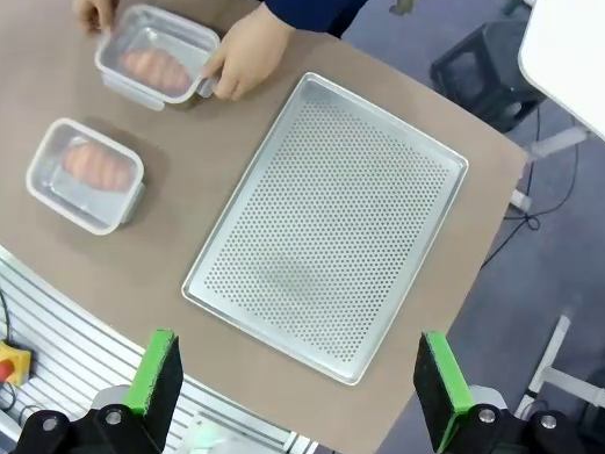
Input: distance from camera to the point at [413, 352]? A rough figure will do.
Output: Roughly 64 centimetres.
Input: How far does the point at [413, 352] sit from the point at [355, 353]? A rough figure will do.
Output: Roughly 10 centimetres.
Input: Could you check which is nearer to the camera, the point at [524, 271] or the point at [58, 218]?
Output: The point at [58, 218].
Input: What's the length of the vector from the point at [434, 271] to the point at [524, 271]? A rough figure will do.
Output: Roughly 113 centimetres.
Input: distance camera the point at [355, 353]
A rough figure will do.
Output: Roughly 63 centimetres.
